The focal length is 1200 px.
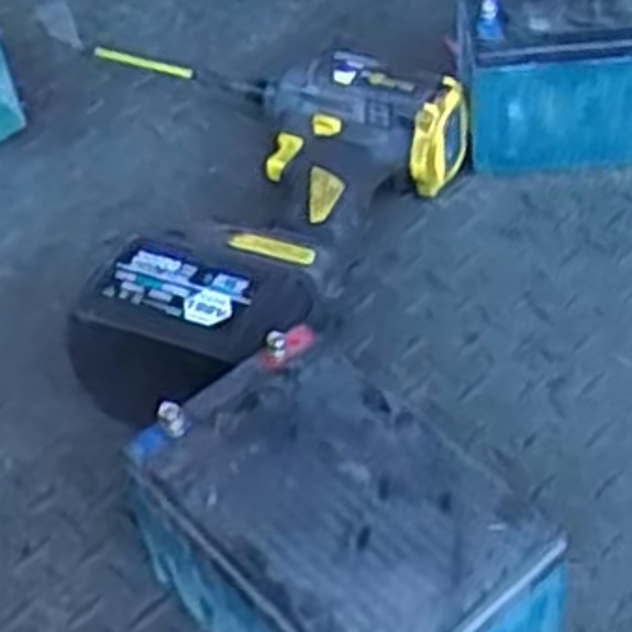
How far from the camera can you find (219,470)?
47.8 centimetres

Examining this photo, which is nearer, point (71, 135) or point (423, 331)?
point (423, 331)

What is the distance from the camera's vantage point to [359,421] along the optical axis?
0.485m

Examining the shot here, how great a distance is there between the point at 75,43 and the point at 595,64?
378 millimetres

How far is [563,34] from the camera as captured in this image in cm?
63.2

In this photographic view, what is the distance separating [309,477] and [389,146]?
0.855 feet

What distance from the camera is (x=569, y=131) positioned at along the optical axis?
681 millimetres

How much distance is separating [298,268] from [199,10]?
0.324 metres

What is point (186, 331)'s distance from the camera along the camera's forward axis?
0.564 meters

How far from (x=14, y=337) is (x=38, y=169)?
14.2 centimetres

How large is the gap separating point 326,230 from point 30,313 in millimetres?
179

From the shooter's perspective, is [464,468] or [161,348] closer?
[464,468]

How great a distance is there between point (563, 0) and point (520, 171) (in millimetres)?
104

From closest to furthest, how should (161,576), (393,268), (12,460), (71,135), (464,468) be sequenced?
(464,468)
(161,576)
(12,460)
(393,268)
(71,135)

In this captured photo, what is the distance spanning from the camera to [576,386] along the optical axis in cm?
60.7

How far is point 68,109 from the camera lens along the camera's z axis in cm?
79.0

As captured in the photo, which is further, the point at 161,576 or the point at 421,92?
the point at 421,92

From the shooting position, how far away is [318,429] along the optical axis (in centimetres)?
48.5

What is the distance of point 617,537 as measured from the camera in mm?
551

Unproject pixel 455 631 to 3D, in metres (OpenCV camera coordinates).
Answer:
(0.048, 0.109, 0.421)

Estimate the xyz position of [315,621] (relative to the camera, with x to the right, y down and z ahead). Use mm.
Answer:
(0, 107, 427)

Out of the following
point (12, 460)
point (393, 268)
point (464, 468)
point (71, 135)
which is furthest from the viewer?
point (71, 135)

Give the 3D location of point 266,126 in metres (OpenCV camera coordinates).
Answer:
(-0.030, -0.115, 0.725)
